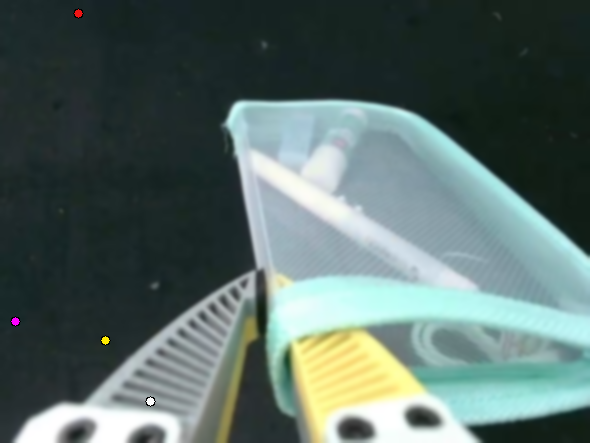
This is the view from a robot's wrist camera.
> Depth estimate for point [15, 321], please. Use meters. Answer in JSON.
{"answer_m": 0.248}
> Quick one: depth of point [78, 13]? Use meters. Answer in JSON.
{"answer_m": 0.302}
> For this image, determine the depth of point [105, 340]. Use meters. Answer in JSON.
{"answer_m": 0.250}
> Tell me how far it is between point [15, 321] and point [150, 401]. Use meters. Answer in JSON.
{"answer_m": 0.218}
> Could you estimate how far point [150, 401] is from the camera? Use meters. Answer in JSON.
{"answer_m": 0.081}
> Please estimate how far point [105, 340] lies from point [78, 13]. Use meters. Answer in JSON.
{"answer_m": 0.232}
